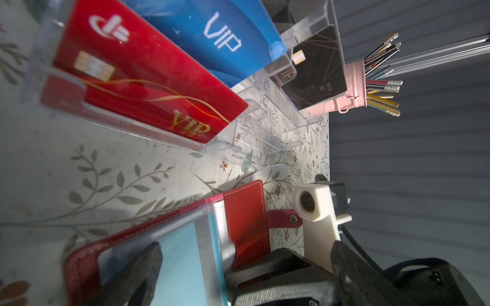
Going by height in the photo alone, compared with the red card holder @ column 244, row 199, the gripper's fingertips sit lower.
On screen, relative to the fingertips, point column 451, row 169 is higher.
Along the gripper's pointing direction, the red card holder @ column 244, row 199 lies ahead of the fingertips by 76 millimetres.
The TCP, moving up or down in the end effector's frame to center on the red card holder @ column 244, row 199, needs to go 30 millimetres down.
